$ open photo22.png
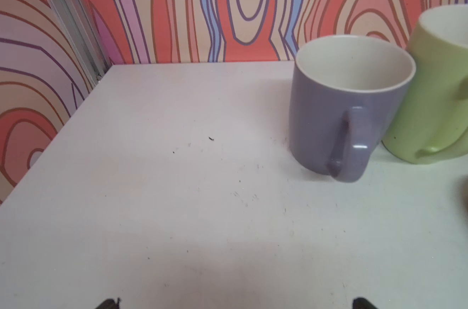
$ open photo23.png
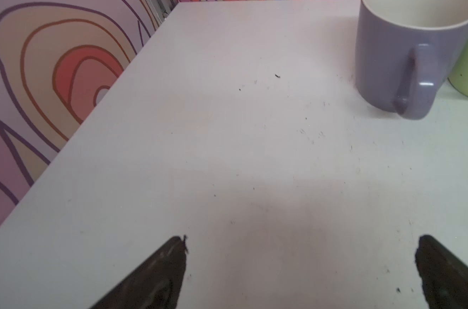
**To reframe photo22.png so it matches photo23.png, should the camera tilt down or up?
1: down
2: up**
1

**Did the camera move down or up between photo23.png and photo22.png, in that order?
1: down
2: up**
2

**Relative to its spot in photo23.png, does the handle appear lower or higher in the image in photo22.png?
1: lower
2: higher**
1

